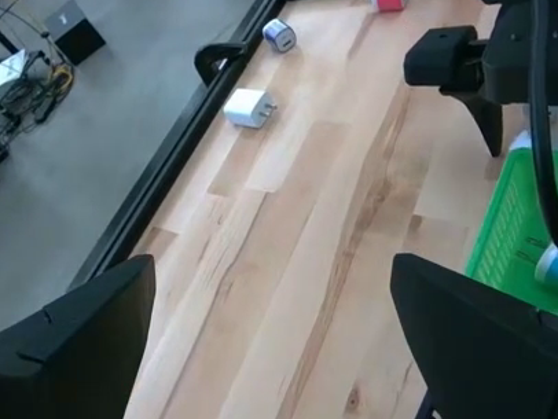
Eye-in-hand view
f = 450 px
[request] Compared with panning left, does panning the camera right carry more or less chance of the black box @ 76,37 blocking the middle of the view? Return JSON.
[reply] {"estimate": "less"}
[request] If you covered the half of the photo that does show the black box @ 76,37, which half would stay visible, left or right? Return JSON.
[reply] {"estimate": "right"}
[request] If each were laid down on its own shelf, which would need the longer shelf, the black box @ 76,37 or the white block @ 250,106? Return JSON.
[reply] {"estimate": "the black box"}
